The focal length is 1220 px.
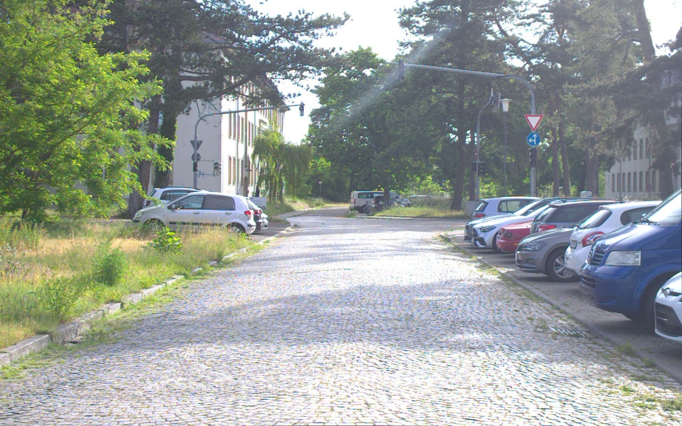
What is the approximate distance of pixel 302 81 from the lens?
187ft

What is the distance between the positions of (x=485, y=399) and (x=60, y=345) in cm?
523

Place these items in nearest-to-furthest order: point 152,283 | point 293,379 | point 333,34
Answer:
point 293,379 < point 152,283 < point 333,34

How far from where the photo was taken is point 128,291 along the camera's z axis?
17.1m

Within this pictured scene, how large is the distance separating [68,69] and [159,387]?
26691mm

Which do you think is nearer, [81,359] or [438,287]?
[81,359]

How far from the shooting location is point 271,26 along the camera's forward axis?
58.8 metres

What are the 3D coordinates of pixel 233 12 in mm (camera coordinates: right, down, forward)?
(-4845, -9008, 56112)

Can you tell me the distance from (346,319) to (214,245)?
14.3m

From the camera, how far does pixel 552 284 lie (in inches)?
855

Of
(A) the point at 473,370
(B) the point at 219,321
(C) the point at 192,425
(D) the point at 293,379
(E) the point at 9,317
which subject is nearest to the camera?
(C) the point at 192,425

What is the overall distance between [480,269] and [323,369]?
15.6 metres

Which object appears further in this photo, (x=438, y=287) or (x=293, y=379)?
(x=438, y=287)

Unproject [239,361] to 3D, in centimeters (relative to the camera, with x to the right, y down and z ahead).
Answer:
(-90, 138, 1108)

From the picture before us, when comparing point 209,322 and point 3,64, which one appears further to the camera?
point 3,64

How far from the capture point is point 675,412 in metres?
9.22

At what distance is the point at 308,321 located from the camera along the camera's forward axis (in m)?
14.6

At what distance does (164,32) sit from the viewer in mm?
54069

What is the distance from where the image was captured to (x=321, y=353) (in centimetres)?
1160

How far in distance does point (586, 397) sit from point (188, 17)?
46.8m

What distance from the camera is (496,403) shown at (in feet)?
29.8

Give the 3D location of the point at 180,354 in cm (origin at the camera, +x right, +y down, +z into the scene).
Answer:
(-150, 138, 1159)

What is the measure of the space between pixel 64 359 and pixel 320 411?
413cm
